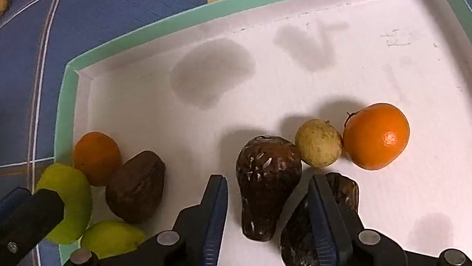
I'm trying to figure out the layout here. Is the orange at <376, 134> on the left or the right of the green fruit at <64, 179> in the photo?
right
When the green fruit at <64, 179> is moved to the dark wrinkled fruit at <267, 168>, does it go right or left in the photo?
right
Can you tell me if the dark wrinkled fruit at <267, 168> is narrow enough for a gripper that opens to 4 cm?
yes
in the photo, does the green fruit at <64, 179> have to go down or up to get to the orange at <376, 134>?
up
